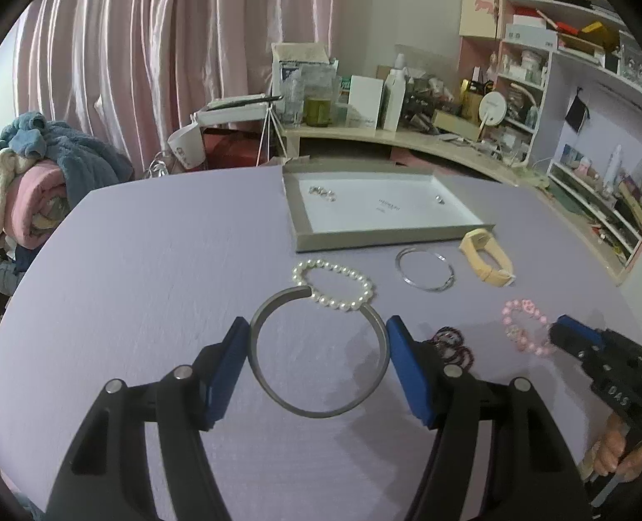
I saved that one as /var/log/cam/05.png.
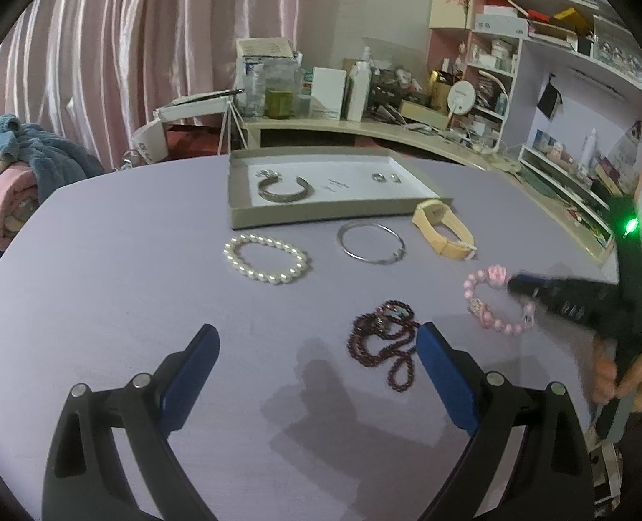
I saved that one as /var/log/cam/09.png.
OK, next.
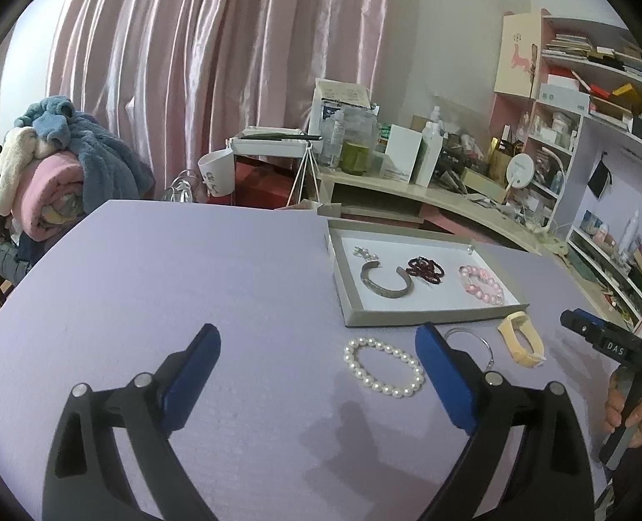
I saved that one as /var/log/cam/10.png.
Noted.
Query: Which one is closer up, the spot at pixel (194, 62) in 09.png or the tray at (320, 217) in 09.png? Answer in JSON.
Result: {"estimate": "tray at (320, 217) in 09.png"}
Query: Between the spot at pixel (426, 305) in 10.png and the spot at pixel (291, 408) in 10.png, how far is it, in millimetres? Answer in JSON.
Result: {"estimate_mm": 208}
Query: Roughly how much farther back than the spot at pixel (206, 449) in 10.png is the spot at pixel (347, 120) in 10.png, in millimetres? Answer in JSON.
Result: {"estimate_mm": 579}
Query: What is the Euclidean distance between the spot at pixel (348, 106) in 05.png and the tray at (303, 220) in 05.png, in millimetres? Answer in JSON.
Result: {"estimate_mm": 642}
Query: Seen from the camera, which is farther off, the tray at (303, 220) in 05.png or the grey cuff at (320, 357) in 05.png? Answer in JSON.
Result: {"estimate": "tray"}
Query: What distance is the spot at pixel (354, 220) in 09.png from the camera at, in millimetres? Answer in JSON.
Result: {"estimate_mm": 298}
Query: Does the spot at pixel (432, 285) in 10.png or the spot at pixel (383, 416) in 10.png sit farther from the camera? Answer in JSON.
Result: {"estimate": "spot at pixel (432, 285) in 10.png"}
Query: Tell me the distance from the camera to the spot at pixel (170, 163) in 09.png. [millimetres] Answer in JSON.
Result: {"estimate_mm": 401}
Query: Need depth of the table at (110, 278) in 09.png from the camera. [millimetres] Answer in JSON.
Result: {"estimate_mm": 192}
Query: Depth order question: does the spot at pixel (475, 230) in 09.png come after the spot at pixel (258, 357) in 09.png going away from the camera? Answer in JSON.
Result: {"estimate": true}
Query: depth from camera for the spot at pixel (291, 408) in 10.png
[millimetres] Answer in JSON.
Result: {"estimate_mm": 176}
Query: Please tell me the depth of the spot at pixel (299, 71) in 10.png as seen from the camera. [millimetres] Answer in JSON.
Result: {"estimate_mm": 827}
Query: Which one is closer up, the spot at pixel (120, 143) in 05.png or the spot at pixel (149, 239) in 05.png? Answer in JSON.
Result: {"estimate": "spot at pixel (149, 239) in 05.png"}
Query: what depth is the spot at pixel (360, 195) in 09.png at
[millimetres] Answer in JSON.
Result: {"estimate_mm": 346}
